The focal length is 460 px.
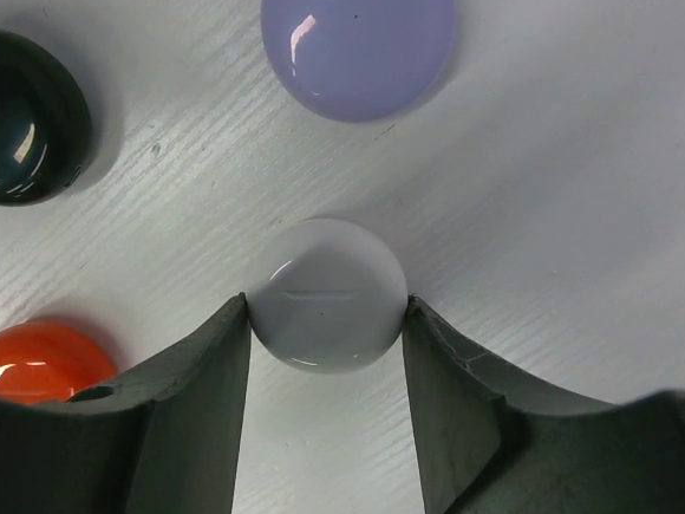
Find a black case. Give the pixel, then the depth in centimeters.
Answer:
(10, 116), 12.0 centimeters

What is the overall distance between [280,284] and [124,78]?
0.077 metres

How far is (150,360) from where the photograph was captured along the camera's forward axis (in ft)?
0.302

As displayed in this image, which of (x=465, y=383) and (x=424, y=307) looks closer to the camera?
(x=465, y=383)

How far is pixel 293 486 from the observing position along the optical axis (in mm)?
178

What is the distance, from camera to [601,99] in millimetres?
129

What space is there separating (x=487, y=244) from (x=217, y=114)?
9.1 centimetres

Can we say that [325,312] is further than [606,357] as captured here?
No

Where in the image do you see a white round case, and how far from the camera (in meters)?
(327,294), 0.129 meters

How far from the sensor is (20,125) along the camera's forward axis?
0.396 feet

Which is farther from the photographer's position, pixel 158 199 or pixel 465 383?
pixel 158 199

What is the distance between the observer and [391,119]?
0.134m

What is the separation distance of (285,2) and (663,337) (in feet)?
0.502

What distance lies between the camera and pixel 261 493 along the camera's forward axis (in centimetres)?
18.0

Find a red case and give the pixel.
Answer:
(40, 364)

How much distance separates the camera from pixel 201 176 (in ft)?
0.466

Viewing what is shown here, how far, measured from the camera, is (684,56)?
4.92 inches

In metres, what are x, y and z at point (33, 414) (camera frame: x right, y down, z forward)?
(-0.029, 0.015, 0.042)

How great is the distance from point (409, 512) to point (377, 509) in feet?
0.041

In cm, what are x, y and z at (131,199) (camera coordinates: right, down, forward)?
(-6.8, -1.9, 14.6)

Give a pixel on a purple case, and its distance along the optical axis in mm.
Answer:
(358, 39), 112 mm
